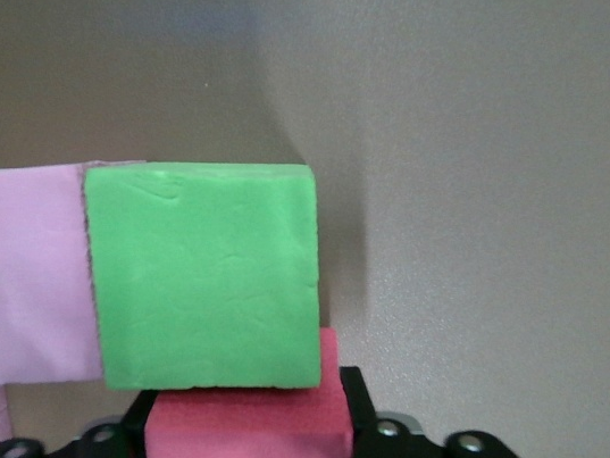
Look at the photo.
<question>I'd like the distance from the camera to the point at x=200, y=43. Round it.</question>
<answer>Roughly 6 inches.</answer>
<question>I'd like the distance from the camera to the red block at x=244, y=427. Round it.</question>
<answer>Roughly 5 inches.</answer>
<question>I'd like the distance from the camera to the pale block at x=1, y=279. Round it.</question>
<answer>Roughly 4 inches.</answer>
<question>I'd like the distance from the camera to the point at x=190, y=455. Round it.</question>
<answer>Roughly 5 inches.</answer>
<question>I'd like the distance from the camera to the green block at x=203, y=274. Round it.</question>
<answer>Roughly 5 inches.</answer>
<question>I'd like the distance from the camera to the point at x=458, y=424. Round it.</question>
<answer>Roughly 8 inches.</answer>
